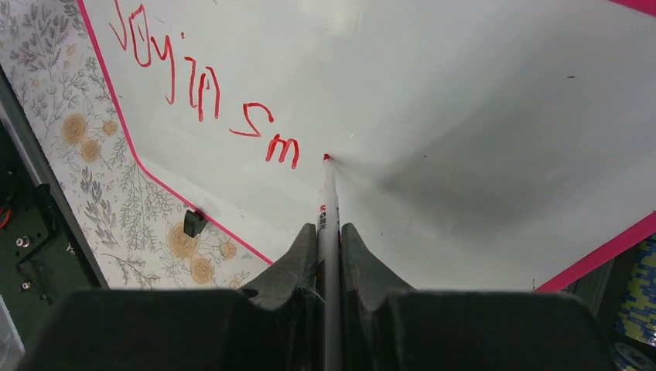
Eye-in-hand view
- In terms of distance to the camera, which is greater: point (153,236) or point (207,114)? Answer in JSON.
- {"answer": "point (153,236)"}
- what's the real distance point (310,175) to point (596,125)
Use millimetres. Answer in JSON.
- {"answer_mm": 141}
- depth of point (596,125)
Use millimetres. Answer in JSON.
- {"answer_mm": 111}
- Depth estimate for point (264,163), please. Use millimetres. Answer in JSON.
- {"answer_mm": 228}
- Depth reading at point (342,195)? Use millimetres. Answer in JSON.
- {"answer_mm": 202}
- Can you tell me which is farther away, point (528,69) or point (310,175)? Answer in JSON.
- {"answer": "point (310,175)"}
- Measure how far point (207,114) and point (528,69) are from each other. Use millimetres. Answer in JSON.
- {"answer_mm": 192}
